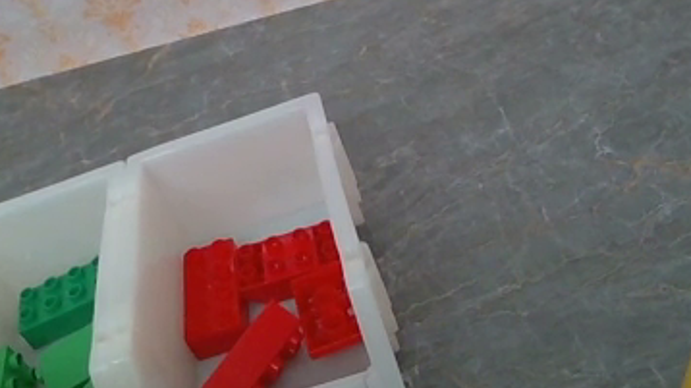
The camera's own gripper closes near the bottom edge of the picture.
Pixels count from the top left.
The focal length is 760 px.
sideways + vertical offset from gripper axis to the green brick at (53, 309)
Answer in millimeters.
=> 149 mm left / 240 mm down
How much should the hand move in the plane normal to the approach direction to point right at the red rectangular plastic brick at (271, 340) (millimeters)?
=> 16 mm left / 199 mm down
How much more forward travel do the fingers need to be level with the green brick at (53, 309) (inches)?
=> approximately 10.9 in
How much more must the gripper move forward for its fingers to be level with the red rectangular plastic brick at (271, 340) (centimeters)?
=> approximately 21.1 cm
